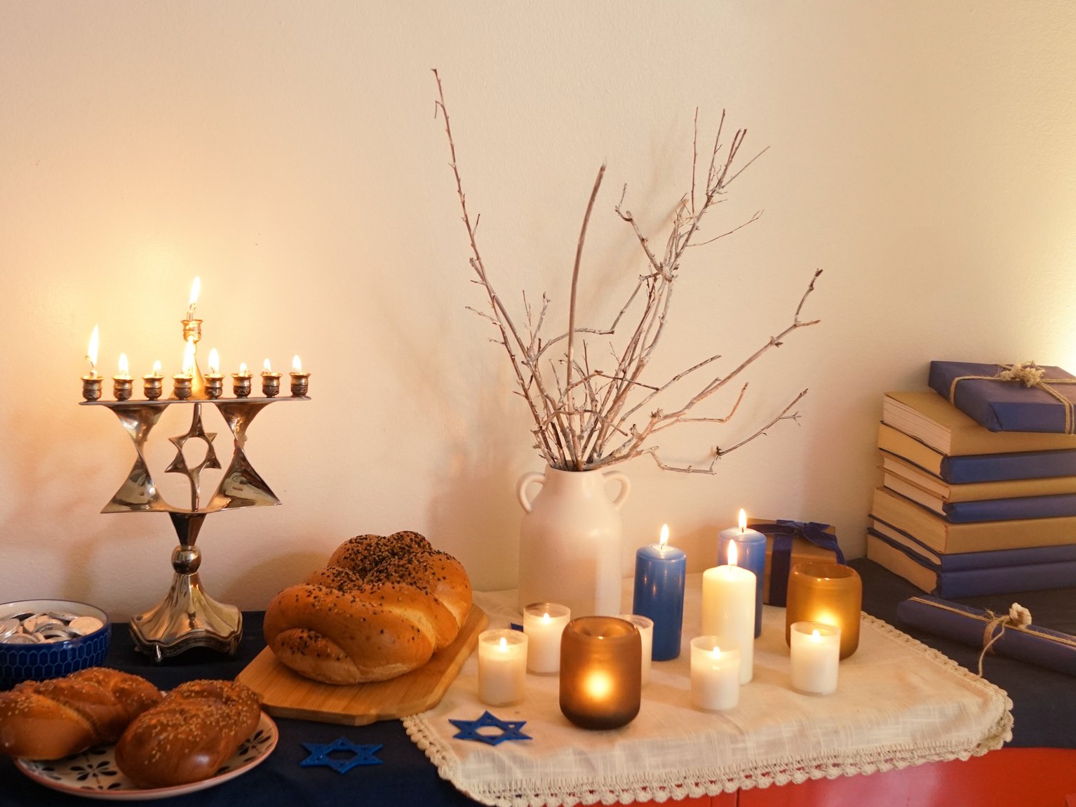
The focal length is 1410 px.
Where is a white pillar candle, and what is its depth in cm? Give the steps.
Location: (731, 608)
Edges: (728, 544), (745, 683)
Span in pixels = sqrt((745 - 728)**2 + (683 - 544)**2) = 140 px
Real span ~ 14.4 cm
Depth = focal length * real span / span in pixels = 1410 * 14.4 / 140 = 145.0 cm
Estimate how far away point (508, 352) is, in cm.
164.6
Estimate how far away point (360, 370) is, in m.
1.636
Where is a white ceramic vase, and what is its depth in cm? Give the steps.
Location: (571, 541)
Edges: (570, 471), (574, 617)
Span in pixels = sqrt((574 - 570)**2 + (617 - 471)**2) = 146 px
Real span ~ 15.8 cm
Depth = focal length * real span / span in pixels = 1410 * 15.8 / 146 = 152.6 cm
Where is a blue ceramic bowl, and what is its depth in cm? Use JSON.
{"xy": [31, 655], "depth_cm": 133.7}
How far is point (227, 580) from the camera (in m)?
1.620
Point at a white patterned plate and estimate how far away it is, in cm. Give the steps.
Location: (118, 787)
Edges: (25, 774), (272, 751)
Span in pixels = sqrt((272 - 25)**2 + (774 - 751)**2) = 248 px
Real span ~ 21.5 cm
Depth = focal length * real span / span in pixels = 1410 * 21.5 / 248 = 122.2 cm
